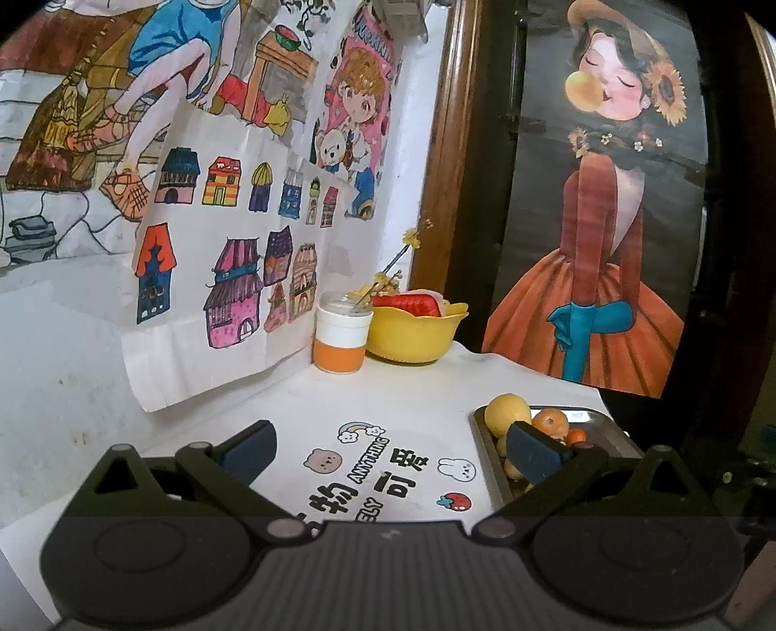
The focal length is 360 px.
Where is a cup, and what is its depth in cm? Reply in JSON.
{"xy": [340, 327], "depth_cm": 50.2}
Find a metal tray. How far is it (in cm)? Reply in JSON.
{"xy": [602, 430], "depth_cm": 42.3}
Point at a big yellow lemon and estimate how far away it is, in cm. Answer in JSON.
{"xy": [508, 408], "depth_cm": 39.5}
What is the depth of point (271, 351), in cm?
41.9
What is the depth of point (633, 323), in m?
0.837
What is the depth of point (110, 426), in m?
0.224
